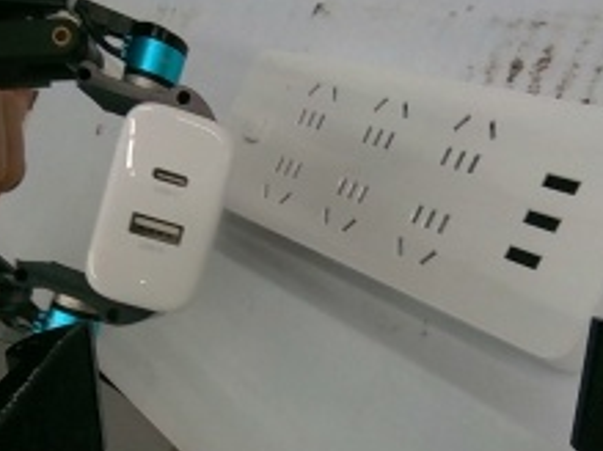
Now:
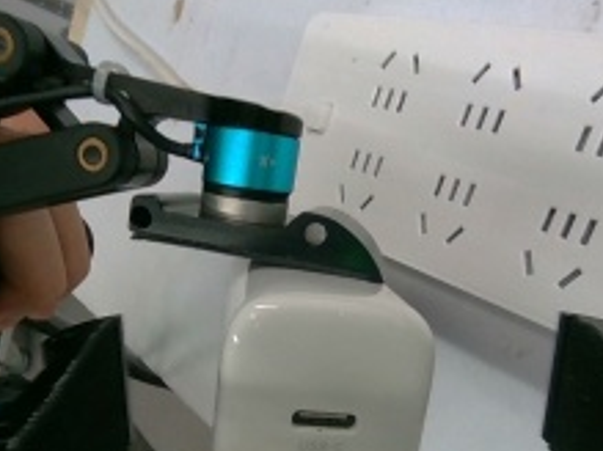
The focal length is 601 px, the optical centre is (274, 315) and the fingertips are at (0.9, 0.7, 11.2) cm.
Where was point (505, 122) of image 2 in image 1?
[394, 141]
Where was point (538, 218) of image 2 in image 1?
[410, 213]
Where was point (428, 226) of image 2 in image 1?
[329, 218]
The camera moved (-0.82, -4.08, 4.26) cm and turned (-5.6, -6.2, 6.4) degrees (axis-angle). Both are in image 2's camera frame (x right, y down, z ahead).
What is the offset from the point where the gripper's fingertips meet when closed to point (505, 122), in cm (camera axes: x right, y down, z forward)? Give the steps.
In image 1: (394, 141)
Lens distortion: small
Without the rotation = (394, 141) rotated by (5.6, 6.2, -6.4) degrees = (444, 53)
Shift in y = 53 − 122 = -69 px
Pixels from centre = 53 − 315 = -262 px
Depth = (focal length × move down − pixels from centre × move ahead) ÷ shift = (601 × (-4.08) − (-262) × 4.26) ÷ (-69) = (-2452.08 − (-1116.12)) ÷ (-69) = -1335.96 ÷ (-69) = 19.4 cm
Right of the camera = (x − centre x) × depth ÷ focal length = (505 − 274) × 19.4 ÷ 601 = 7.5 cm
Down from the camera = (y − centre y) × depth ÷ focal length = (122 − 315) × 19.4 ÷ 601 = -6.2 cm
Offset = (right, down, depth) − fingertips = (7.5, -6.2, 19.4) − (0.9, 0.7, 11.2) = (6.6, -6.9, 8.2) cm
Between the fingers? no
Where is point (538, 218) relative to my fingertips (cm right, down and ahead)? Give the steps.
In image 1: (410, 213)
Lens distortion: small
Without the rotation = (410, 213) rotated by (5.6, 6.2, -6.4) degrees = (468, 128)
Shift in y = 128 − 218 = -90 px
Pixels from centre = 128 − 315 = -187 px
Depth = (focal length × move down − pixels from centre × move ahead) ÷ shift = (601 × (-4.08) − (-187) × 4.26) ÷ (-90) = (-2452.08 − (-796.62)) ÷ (-90) = -1655.46 ÷ (-90) = 18.4 cm
Right of the camera = (x − centre x) × depth ÷ focal length = (538 − 274) × 18.4 ÷ 601 = 8.1 cm
Down from the camera = (y − centre y) × depth ÷ focal length = (218 − 315) × 18.4 ÷ 601 = -3.0 cm
Offset = (right, down, depth) − fingertips = (8.1, -3.0, 18.4) − (0.9, 0.7, 11.2) = (7.2, -3.7, 7.2) cm
Between the fingers? no
